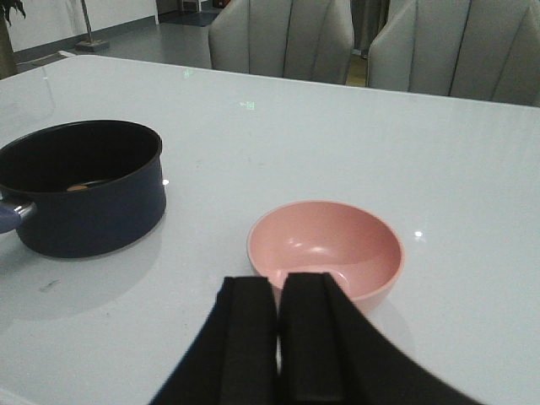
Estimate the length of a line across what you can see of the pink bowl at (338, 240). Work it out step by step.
Physical span ≈ 13.1 cm
Edge pixels: (249, 234), (401, 268)
Apparent span = √((401 − 249)² + (268 − 234)²) = 156 px
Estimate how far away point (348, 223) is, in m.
0.408
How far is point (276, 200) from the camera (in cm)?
51.7
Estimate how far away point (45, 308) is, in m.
0.375
